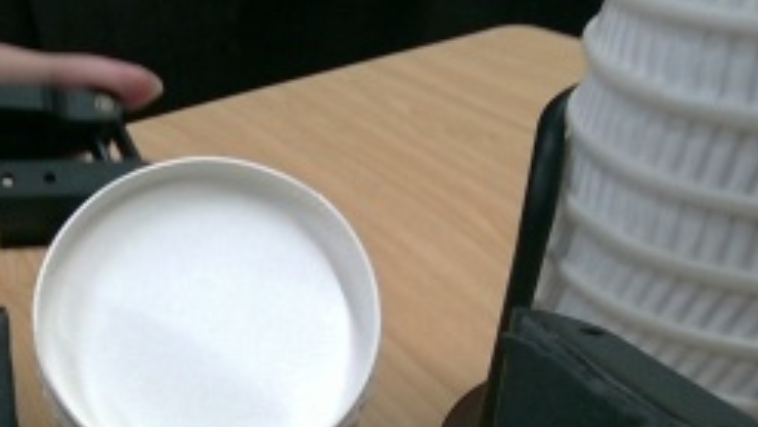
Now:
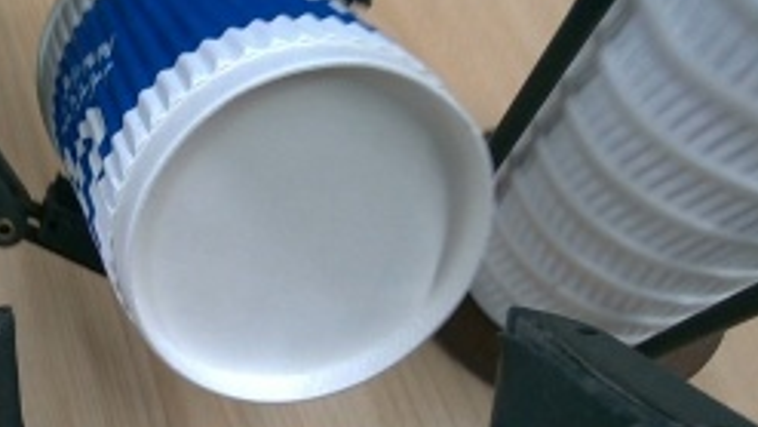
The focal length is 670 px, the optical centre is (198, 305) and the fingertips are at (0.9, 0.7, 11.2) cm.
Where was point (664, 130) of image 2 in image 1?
[652, 315]
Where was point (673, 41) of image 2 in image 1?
[621, 238]
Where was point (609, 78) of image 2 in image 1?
[578, 285]
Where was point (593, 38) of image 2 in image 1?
[548, 259]
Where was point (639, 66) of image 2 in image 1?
[602, 267]
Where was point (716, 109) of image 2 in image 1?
[690, 283]
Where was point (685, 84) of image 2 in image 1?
[651, 270]
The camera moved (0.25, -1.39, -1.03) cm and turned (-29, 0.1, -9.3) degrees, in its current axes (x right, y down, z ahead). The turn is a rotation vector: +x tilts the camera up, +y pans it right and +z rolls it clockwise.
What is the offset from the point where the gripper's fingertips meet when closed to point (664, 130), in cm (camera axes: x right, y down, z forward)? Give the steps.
Same point in image 1: (652, 315)
Lens distortion: small
With the camera's turn undone = (652, 315) rotated by (29, -0.1, 9.3) degrees = (717, 36)
Shift in y = 36 - 130 = -94 px
Pixels from centre = 36 - 305 = -269 px
Depth = (focal length * move down - pixels from centre * move ahead) / shift = (670 * (-1.39) - (-269) * (-1.03)) / (-94) = (-931.3 - 277.07) / (-94) = -1208.37 / (-94) = 12.9 cm
Right of the camera = (x - centre x) * depth / focal length = (664 - 198) * 12.9 / 670 = 9.0 cm
Down from the camera = (y - centre y) * depth / focal length = (130 - 305) * 12.9 / 670 = -3.4 cm
From the fingertips = (right, down, depth) - fingertips = (9.0, -3.4, 12.9) - (0.9, 0.7, 11.2) = (8.1, -4.1, 1.7) cm
Would the fingertips close on that exact spot? no
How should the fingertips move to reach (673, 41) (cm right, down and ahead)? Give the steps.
Same point in image 1: (621, 238)
Lens distortion: small
With the camera's turn undone = (621, 238) rotated by (29, -0.1, 9.3) degrees = (730, -65)
Shift in y = -65 - 41 = -106 px
Pixels from centre = -65 - 305 = -370 px
Depth = (focal length * move down - pixels from centre * move ahead) / shift = (670 * (-1.39) - (-370) * (-1.03)) / (-106) = (-931.3 - 381.1) / (-106) = -1312.4 / (-106) = 12.4 cm
Right of the camera ~ 8.9 cm
Down from the camera ~ -5.0 cm
From the fingertips = (right, down, depth) - fingertips = (8.9, -5.0, 12.4) - (0.9, 0.7, 11.2) = (8.0, -5.7, 1.2) cm
Would the fingertips close on that exact spot? no
